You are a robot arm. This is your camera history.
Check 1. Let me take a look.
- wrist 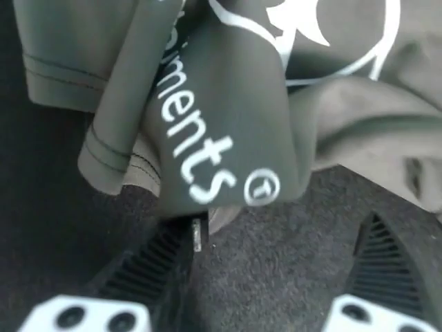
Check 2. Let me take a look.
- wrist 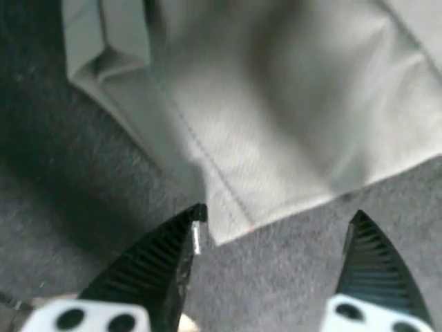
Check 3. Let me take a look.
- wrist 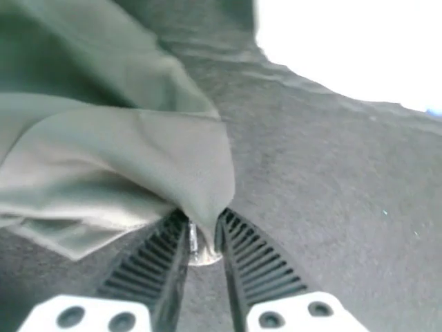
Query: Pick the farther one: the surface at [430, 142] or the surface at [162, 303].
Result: surface at [430, 142]
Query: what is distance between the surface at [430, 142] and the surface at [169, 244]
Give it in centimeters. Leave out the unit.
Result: 19.9
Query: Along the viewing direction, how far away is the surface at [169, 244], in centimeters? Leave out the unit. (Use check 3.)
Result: 10.4
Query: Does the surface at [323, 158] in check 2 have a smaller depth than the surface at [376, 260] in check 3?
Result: yes
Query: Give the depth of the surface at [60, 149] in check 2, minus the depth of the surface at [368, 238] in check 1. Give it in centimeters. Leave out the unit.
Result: 2.7
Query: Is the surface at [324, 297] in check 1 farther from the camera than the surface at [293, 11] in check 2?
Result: yes
